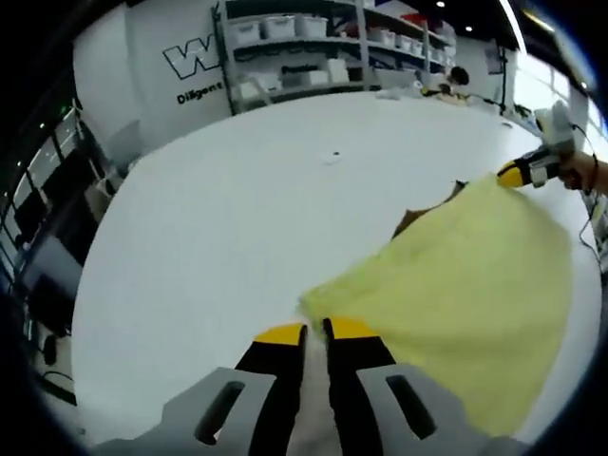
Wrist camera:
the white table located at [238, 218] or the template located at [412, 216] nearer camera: The template.
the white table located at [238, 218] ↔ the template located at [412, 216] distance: 18 cm.
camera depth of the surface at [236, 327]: 13 cm.
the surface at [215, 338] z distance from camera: 12 cm.
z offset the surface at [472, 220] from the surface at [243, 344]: 5 cm.
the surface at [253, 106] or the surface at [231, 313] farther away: The surface at [253, 106].
